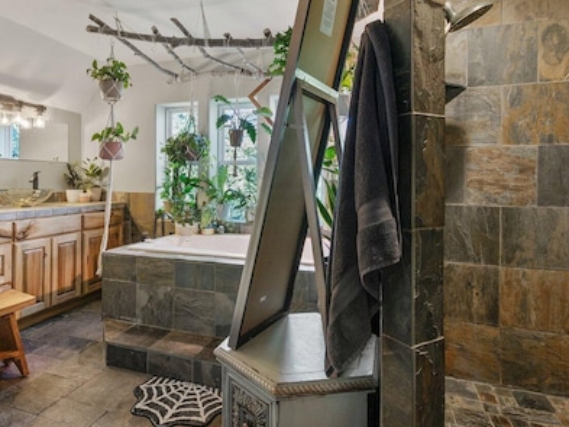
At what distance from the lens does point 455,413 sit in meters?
1.98

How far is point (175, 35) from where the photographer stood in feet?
10.3

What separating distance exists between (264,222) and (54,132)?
363 centimetres

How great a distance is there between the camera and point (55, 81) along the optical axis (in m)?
3.63

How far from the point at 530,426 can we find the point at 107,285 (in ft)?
8.19

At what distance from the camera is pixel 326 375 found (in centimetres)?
132

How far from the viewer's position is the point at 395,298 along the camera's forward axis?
1161mm

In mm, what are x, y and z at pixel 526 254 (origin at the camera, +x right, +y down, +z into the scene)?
(1241, 196, 2114)

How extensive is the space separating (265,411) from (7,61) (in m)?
3.64

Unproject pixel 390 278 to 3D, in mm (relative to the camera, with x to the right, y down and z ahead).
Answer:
(306, 187, 1176)

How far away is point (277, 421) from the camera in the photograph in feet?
4.25

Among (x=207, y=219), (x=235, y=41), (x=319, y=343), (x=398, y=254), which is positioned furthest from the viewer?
(x=207, y=219)

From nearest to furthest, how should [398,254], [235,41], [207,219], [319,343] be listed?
[398,254] → [319,343] → [235,41] → [207,219]

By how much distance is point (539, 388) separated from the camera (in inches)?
85.6

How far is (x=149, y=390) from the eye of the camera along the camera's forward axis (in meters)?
2.17

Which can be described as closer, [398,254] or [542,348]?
[398,254]

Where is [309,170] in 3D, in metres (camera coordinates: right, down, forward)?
(0.08, -0.16, 1.33)

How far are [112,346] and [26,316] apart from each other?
1.17m

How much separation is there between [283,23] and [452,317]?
2536mm

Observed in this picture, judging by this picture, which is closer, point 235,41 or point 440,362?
point 440,362

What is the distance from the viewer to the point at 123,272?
2.55m

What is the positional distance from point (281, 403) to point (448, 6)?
164 centimetres

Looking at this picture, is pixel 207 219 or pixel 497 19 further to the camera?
pixel 207 219
